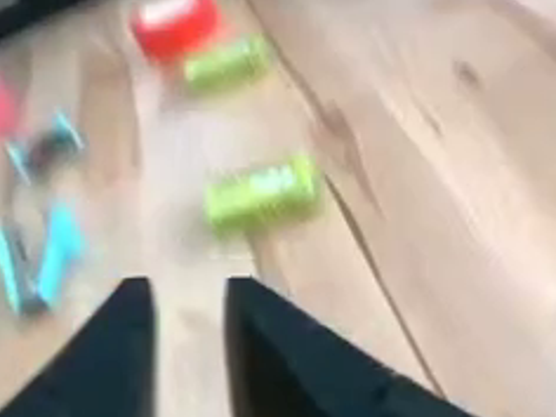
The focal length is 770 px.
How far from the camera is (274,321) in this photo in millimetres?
92

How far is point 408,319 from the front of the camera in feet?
0.956

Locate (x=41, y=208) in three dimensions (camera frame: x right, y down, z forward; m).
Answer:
(-0.140, 0.000, 0.441)

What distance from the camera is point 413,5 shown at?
0.473m

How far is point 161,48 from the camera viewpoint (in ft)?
1.764

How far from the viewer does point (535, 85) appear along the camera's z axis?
0.373 m

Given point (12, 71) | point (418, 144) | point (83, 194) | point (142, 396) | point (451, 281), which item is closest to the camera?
point (142, 396)

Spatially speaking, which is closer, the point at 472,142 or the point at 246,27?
the point at 472,142

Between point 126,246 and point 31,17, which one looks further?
point 31,17

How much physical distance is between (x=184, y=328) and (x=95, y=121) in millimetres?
228

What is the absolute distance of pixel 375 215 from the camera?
0.341 metres

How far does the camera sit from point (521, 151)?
34.2cm

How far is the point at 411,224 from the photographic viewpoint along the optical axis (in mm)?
330

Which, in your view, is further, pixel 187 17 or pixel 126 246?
pixel 187 17

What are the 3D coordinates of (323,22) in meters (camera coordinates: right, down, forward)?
(0.027, -0.118, 0.499)

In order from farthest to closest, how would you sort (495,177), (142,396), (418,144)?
(418,144), (495,177), (142,396)

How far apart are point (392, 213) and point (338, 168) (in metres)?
0.046

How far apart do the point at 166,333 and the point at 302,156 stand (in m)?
0.119

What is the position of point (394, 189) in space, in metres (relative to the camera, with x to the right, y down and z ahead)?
(0.049, -0.009, 0.350)

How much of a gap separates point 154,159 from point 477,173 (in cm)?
18.3

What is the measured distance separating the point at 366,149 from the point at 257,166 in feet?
0.183

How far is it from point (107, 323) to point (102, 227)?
1.065 ft

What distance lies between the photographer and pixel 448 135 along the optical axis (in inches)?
14.41
